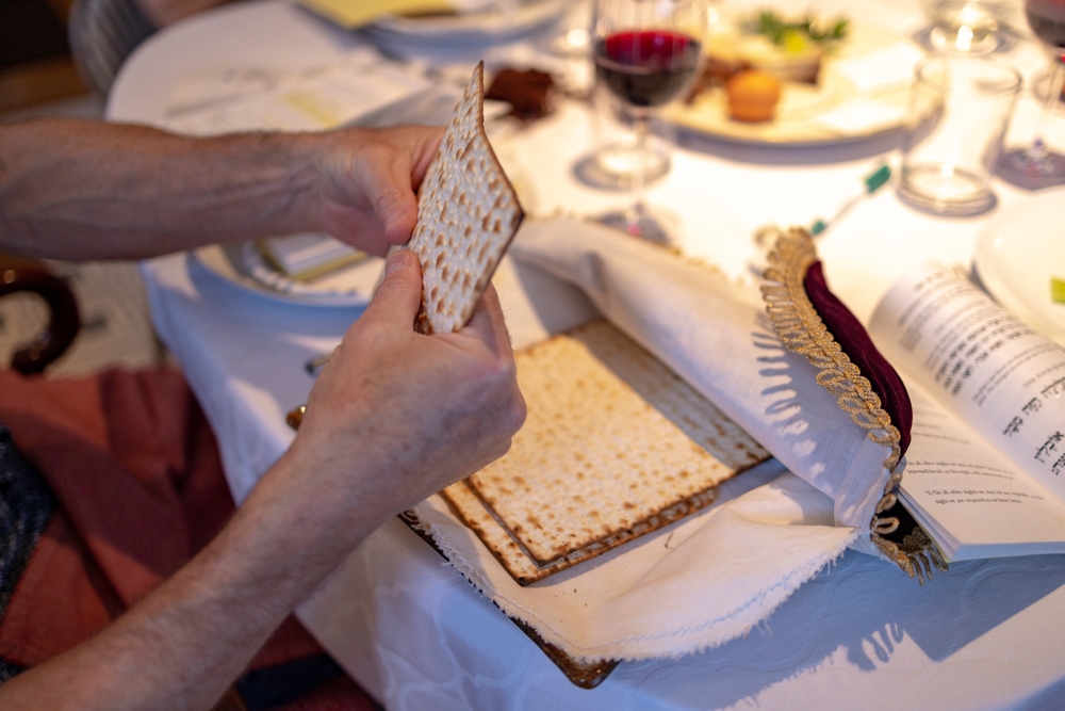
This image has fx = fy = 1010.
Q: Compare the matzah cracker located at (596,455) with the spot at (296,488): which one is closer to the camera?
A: spot at (296,488)
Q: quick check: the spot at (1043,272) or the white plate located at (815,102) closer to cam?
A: spot at (1043,272)
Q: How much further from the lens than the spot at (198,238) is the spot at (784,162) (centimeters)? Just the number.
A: 14.2
